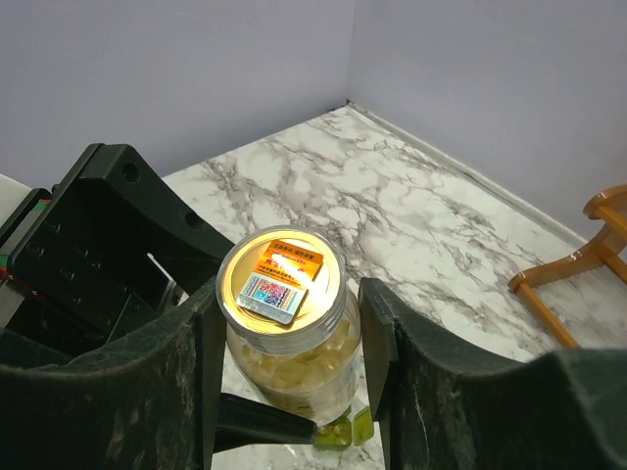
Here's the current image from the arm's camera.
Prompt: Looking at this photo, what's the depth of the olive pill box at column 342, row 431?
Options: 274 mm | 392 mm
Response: 392 mm

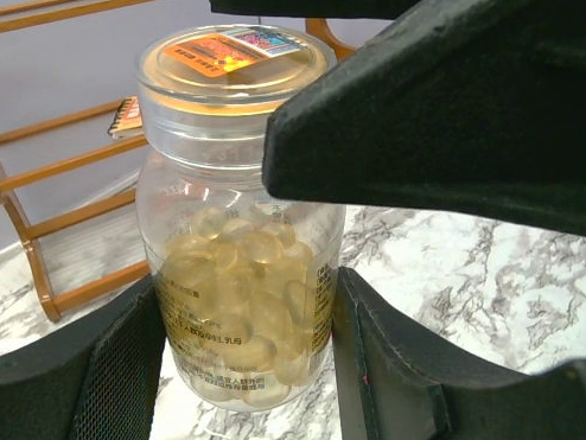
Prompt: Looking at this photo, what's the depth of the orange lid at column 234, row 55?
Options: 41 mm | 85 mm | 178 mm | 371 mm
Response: 85 mm

